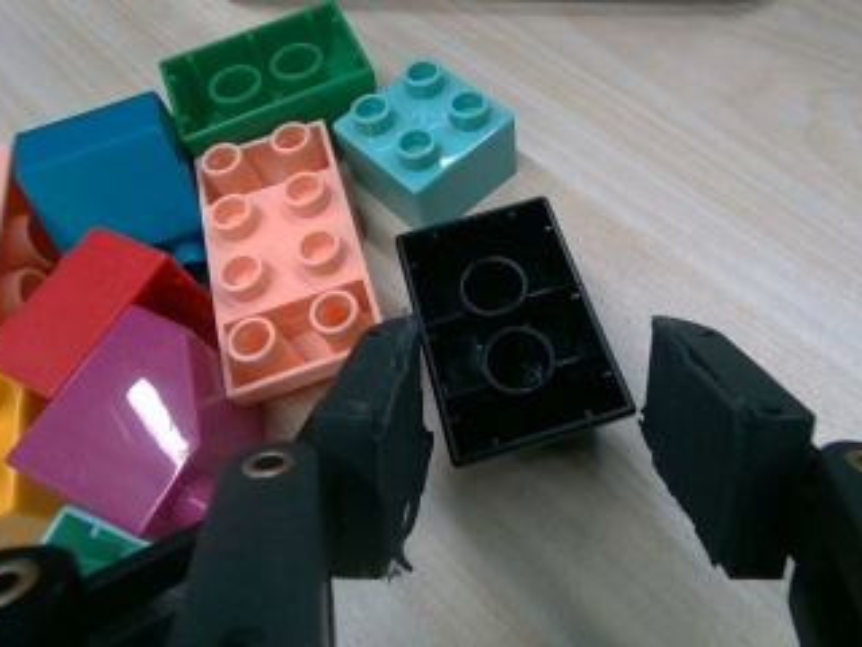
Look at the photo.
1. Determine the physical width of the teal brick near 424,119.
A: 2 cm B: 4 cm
B
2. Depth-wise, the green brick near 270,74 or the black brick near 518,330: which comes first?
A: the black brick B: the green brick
A
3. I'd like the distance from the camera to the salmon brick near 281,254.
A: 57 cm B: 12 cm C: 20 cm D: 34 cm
B
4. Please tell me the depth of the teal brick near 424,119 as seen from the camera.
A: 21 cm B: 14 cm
B
